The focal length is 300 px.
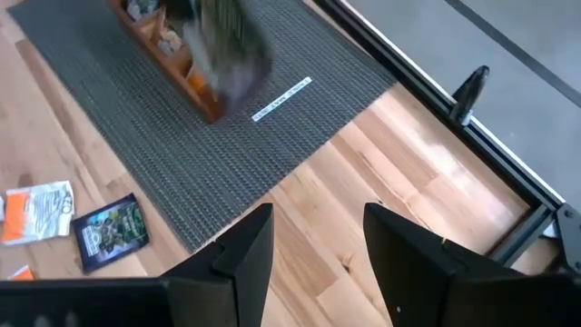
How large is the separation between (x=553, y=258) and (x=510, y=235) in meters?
0.055

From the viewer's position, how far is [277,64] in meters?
0.427

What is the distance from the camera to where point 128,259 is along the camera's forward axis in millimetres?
326

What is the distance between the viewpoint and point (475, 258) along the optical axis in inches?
2.52

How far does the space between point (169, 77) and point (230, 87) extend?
0.119 m

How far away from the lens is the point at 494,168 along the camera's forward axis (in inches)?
14.65

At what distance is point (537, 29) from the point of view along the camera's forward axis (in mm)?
1516

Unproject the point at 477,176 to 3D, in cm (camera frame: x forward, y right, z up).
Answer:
(37.1, 23.3, -1.6)

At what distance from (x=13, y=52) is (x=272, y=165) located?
16.33 inches

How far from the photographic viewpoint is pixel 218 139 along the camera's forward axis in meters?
0.382

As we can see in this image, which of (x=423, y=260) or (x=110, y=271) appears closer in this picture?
(x=423, y=260)

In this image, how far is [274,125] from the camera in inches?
15.38

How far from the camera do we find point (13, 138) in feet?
1.226

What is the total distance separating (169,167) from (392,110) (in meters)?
0.303

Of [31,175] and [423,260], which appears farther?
[31,175]

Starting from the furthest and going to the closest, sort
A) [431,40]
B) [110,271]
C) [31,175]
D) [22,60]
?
1. [431,40]
2. [22,60]
3. [31,175]
4. [110,271]

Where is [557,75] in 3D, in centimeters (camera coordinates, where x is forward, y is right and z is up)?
(140.8, 127.2, 42.4)
